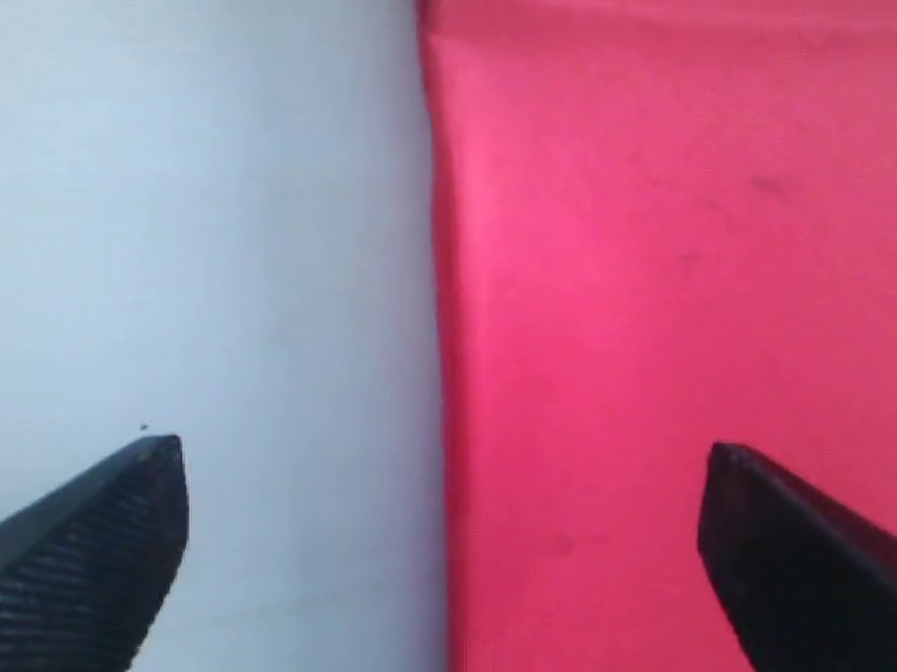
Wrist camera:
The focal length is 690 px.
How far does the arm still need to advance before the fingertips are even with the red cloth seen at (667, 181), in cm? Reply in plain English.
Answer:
Approximately 7.7 centimetres.
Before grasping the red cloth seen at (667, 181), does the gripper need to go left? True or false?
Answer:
false
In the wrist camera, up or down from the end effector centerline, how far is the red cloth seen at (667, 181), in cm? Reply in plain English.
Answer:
A correction of 3.9 centimetres up.
